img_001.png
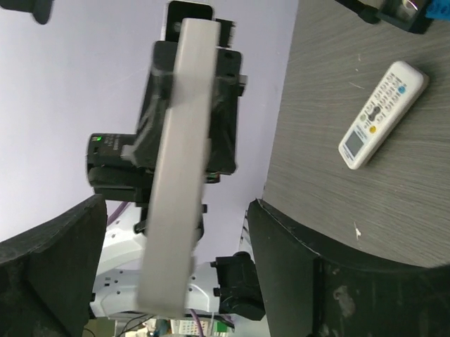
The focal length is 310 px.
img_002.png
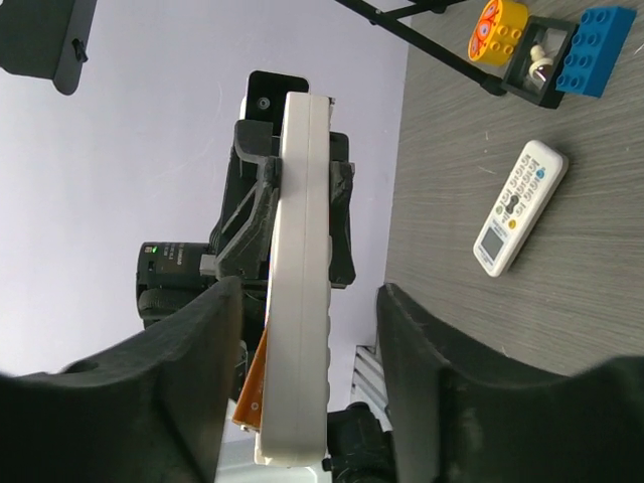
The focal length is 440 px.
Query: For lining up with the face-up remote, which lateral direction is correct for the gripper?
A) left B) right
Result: B
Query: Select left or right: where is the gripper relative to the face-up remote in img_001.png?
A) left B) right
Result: A
